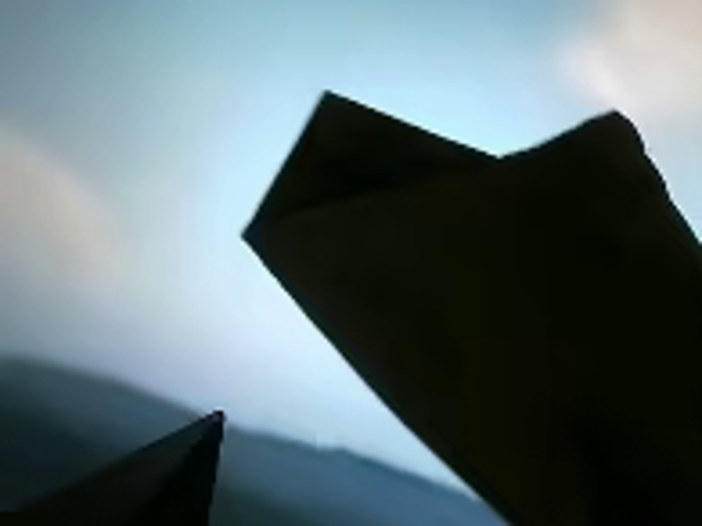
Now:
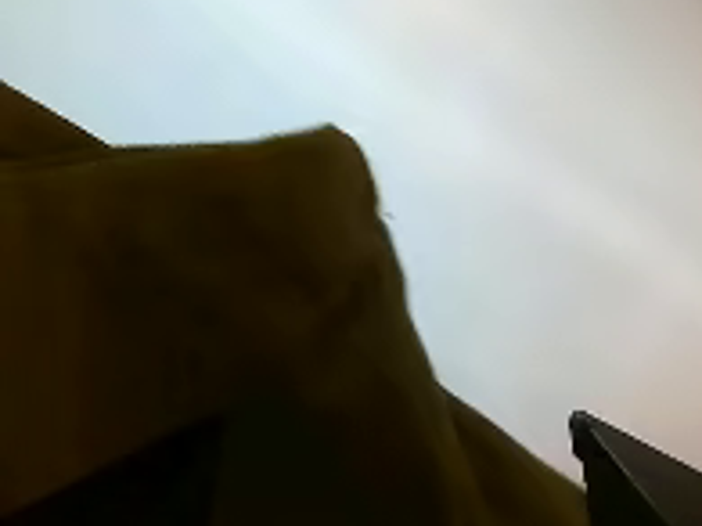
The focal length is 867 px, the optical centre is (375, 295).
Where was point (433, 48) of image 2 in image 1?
[658, 52]
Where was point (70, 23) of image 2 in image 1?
[458, 91]
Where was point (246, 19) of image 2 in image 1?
[549, 65]
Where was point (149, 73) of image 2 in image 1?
[503, 106]
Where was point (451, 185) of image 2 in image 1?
[688, 123]
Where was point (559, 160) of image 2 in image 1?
out of view
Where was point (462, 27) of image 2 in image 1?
[672, 36]
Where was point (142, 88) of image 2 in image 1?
[501, 114]
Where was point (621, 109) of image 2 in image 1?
out of view
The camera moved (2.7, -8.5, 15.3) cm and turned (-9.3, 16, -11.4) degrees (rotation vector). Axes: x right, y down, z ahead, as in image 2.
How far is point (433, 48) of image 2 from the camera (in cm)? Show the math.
In image 1: (658, 52)
Lens distortion: small
With the camera's turn undone = (658, 52) rotated by (9.3, -16, 11.4) degrees = (471, -51)
Parallax in y = -51 - 48 = -99 px
Pixels from centre = -51 - 295 = -346 px
Depth = (focal length * move down - pixels from centre * move ahead) / parallax = (867 * (-8.5) - (-346) * 15.3) / (-99) = (-7369.5 - (-5293.8)) / (-99) = -2075.7 / (-99) = 21.0 cm
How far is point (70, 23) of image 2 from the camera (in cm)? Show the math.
In image 1: (458, 91)
Lens distortion: small
With the camera's turn undone = (458, 91) rotated by (9.3, -16, 11.4) degrees = (269, -69)
Parallax in x = 269 - 70 = 199 px
Pixels from centre = 269 - 375 = -106 px
Depth = (focal length * move right - pixels from centre * move ahead) / parallax = (867 * 2.7 - (-106) * 15.3) / 199 = (2340.9 - (-1621.8)) / 199 = 3962.7 / 199 = 19.9 cm
